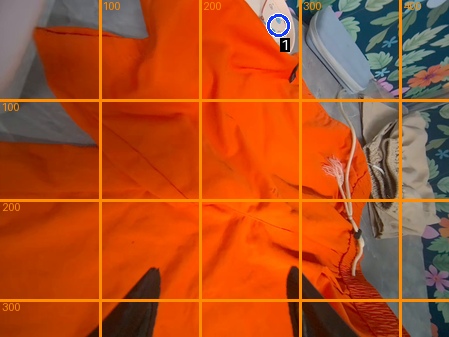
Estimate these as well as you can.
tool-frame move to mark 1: 8.9 centimetres right, 14.6 centimetres up and 30.2 centimetres forward.
